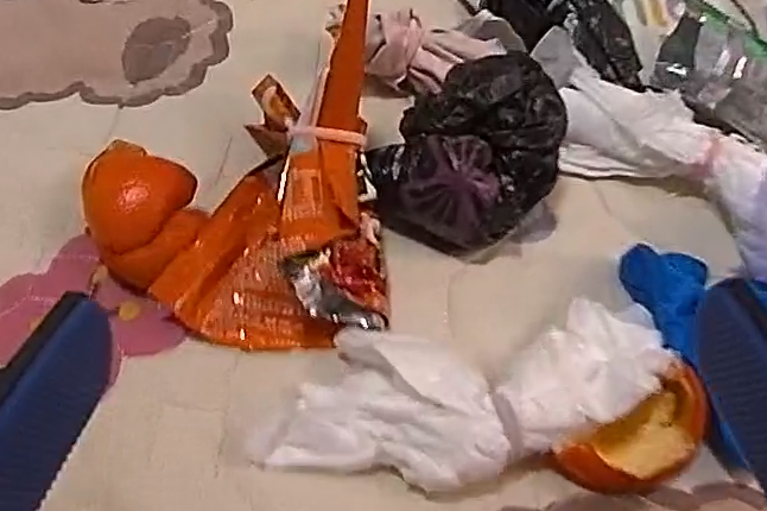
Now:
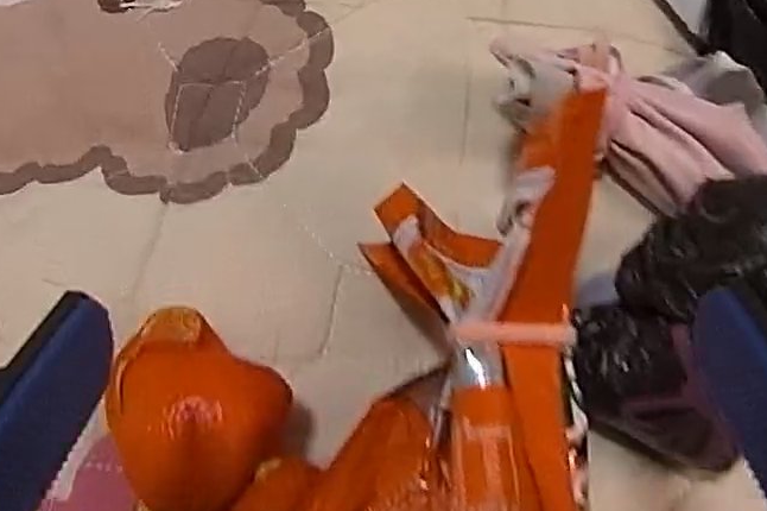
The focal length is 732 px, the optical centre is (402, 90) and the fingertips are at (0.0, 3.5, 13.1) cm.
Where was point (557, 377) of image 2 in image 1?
[353, 160]
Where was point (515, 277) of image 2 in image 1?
[322, 99]
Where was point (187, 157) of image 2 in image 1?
[135, 86]
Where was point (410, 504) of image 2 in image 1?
[266, 243]
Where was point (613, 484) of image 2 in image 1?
[408, 260]
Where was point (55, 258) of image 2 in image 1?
[46, 144]
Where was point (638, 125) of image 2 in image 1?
[425, 54]
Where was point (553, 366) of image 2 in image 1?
[351, 155]
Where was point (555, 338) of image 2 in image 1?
[350, 138]
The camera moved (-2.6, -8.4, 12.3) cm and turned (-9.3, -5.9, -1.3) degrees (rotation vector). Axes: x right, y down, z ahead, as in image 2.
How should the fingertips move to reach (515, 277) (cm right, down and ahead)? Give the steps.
Match in image 1: (322, 99)
Lens distortion: small
With the camera's turn undone = (322, 99) rotated by (9.3, 5.9, 1.3) degrees = (399, -21)
Shift in y = -21 - 277 = -298 px
Pixels from centre = -21 - 90 = -111 px
Depth = (focal length × move down - pixels from centre × move ahead) / shift = (732 × (-8.4) - (-111) × 12.3) / (-298) = (-6148.8 - (-1365.3)) / (-298) = -4783.5 / (-298) = 16.1 cm
Right of the camera = (x - centre x) × depth / focal length = (515 - 402) × 16.1 / 732 = 2.5 cm
Down from the camera = (y - centre y) × depth / focal length = (277 - 90) × 16.1 / 732 = 4.1 cm
Offset = (right, down, depth) - fingertips = (2.5, 4.1, 16.1) - (0.0, 3.5, 13.1) = (2.5, 0.6, 3.0) cm
If I closed now, would that point be between the fingertips? no
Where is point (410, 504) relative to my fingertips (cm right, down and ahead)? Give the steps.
Match in image 1: (266, 243)
Lens distortion: too large to triangulate
Depth ≈ 14.1 cm
Right of the camera ≈ 0.2 cm
Down from the camera ≈ 9.0 cm
Offset = (right, down, depth) - fingertips = (0.2, 9.0, 14.1) - (0.0, 3.5, 13.1) = (0.2, 5.5, 1.0) cm
If I closed now, would that point be between the fingertips? no
